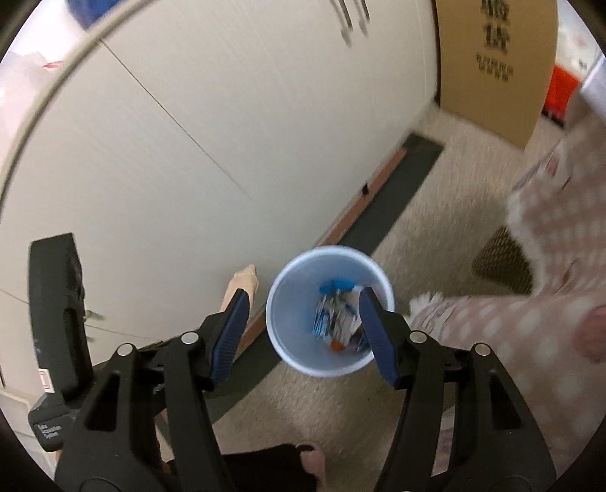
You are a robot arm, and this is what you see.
1. Report the depth value at the spot at (338, 341). Report lengths in inches. Roughly is fine. Write numbers in words.
twenty-three inches
2. Which of the spot at (414, 280) and the spot at (233, 146) is the camera farther from?
the spot at (414, 280)
3. Is the spot at (239, 129) nearer than 5.6 inches to the camera or not?
no
